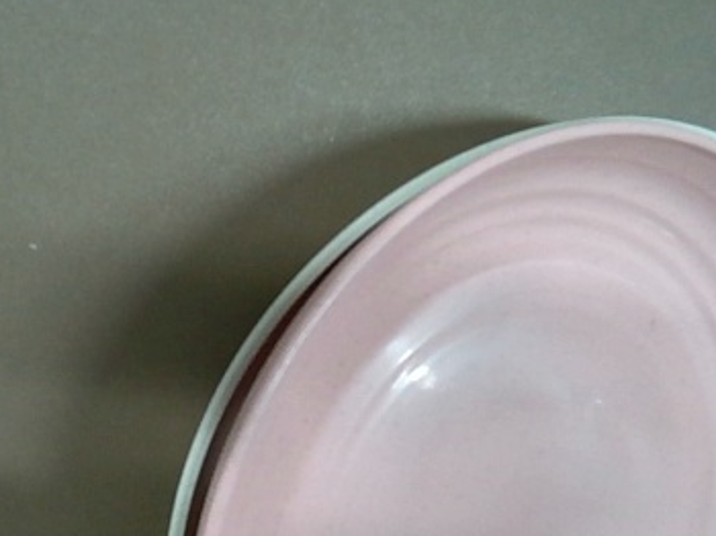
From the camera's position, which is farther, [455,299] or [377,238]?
[455,299]

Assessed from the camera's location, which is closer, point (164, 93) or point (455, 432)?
point (164, 93)

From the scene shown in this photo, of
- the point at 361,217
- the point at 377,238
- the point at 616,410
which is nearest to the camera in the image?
the point at 377,238

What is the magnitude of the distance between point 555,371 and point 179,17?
0.116 meters

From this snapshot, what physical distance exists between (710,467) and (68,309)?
170mm

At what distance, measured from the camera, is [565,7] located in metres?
0.194

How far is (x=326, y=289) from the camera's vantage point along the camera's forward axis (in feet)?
0.500

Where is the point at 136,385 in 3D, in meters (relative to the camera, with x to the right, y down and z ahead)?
(-0.049, 0.026, 0.169)

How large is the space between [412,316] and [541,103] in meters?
0.061

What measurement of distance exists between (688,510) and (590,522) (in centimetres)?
3.0

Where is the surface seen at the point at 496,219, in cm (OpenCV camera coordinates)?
(2.8, -1.0, 17.3)

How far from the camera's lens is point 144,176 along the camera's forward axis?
0.163 m

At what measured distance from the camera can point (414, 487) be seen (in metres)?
0.186

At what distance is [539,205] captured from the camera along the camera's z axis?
0.175m

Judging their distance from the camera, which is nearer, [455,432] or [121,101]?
[121,101]

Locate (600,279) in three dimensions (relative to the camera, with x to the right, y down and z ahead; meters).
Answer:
(0.055, 0.003, 0.190)

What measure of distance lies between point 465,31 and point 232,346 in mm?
87

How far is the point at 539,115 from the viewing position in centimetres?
19.5

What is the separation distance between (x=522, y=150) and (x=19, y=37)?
10.0 centimetres

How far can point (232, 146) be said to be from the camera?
16.9cm

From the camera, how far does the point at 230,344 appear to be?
175 mm

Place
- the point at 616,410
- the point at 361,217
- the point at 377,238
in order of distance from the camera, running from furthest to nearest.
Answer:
the point at 616,410
the point at 361,217
the point at 377,238

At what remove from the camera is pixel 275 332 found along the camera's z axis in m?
0.168
